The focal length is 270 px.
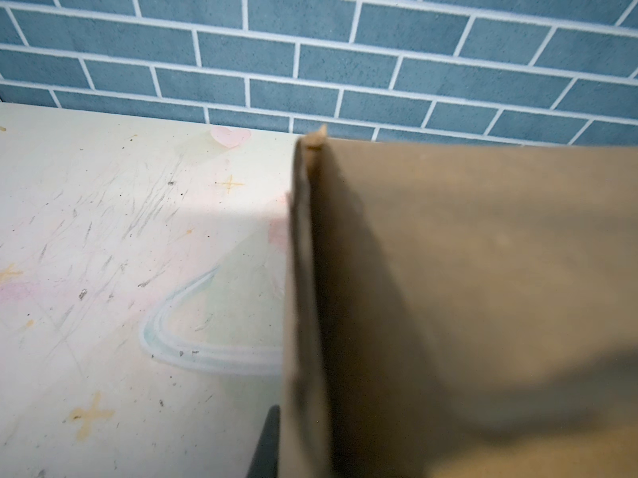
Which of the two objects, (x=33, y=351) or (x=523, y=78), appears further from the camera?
(x=523, y=78)

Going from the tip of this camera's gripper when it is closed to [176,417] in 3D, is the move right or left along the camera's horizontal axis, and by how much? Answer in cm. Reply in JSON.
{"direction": "left", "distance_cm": 7.4}

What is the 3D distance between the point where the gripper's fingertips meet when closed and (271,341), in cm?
10.1

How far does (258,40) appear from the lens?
1.115 ft

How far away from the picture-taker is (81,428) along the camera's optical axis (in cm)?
13.2

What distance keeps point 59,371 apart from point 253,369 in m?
0.124

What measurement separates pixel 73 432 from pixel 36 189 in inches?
9.37

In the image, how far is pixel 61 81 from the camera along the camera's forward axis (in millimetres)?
354

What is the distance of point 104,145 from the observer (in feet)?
0.995

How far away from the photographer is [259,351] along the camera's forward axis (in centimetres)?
18.0

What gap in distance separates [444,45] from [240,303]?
0.365 meters

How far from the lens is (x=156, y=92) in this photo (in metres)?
0.371

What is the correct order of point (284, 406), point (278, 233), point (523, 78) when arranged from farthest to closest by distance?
1. point (523, 78)
2. point (278, 233)
3. point (284, 406)

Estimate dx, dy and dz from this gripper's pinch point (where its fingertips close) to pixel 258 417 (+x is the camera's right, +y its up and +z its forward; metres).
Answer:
(-0.026, -0.044, 0.065)

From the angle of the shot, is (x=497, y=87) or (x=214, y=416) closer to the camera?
(x=214, y=416)

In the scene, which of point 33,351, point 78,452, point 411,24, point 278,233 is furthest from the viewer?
point 411,24

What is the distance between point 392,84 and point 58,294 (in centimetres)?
42.1

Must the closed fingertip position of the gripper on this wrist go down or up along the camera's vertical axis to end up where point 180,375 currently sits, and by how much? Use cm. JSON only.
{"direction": "down", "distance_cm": 2.5}

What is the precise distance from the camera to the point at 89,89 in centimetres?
36.3

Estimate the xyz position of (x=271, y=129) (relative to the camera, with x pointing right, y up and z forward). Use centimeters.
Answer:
(-7.6, 15.4, 41.6)

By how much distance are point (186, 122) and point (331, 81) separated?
202 mm

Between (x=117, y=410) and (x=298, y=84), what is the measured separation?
0.382 meters

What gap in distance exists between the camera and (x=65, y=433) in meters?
0.129

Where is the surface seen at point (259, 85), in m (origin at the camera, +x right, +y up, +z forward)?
(-0.084, 0.194, 0.374)

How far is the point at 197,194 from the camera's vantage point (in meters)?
0.273

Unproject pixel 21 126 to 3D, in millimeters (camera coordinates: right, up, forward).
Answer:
(-369, 132, 303)

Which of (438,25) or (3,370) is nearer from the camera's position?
(3,370)
